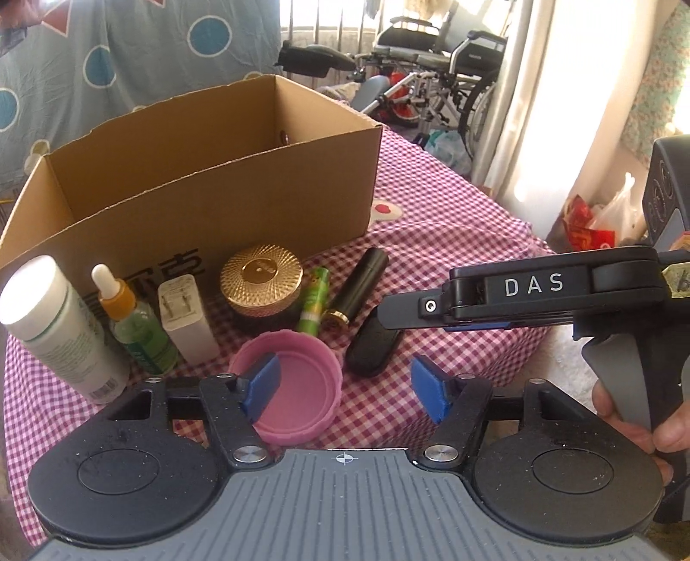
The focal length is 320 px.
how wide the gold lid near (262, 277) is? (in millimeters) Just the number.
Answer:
54
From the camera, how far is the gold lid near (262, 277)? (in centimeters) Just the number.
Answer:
20.3
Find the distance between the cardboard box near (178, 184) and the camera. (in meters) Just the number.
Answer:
0.162
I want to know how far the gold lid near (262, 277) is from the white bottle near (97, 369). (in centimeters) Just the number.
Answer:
12.8
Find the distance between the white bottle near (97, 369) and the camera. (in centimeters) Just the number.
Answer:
15.3
